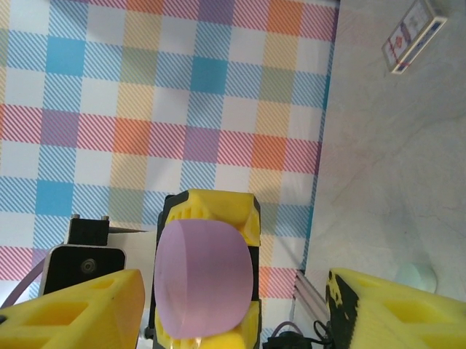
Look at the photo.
Operator: In the left-right direction, how far is the lilac charging case near <202, 272> from the fingers?
Robot: left by 1.0 centimetres
Operator: What is the up/down distance the TCP must travel in the tool frame to align with the lilac charging case near <202, 272>?
Robot: up by 0.8 centimetres
